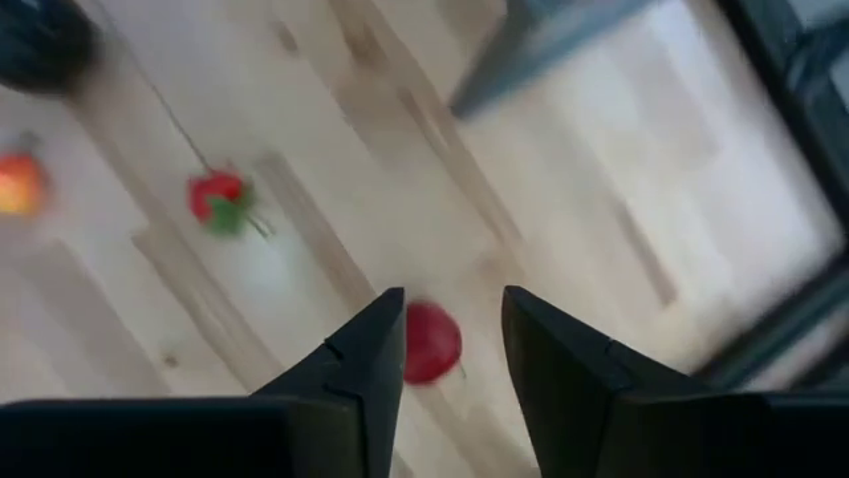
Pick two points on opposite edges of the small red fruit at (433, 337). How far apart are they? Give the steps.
Physical size ≈ 4.4 cm
Opposite edges: (432, 383), (435, 302)
Apparent size = √((435 − 432)² + (383 − 302)²) = 81 px
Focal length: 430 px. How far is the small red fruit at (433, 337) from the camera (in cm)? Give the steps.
Depth = focal length × physical size ÷ apparent size = 430 × 4.4 ÷ 81 = 23.4 cm
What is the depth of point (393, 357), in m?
0.084
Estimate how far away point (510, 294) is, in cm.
10.1
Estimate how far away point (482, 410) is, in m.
0.279
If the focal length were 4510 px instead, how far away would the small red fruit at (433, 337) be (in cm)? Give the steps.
Depth = focal length × physical size ÷ apparent size = 4510 × 4.4 ÷ 81 = 245.0 cm
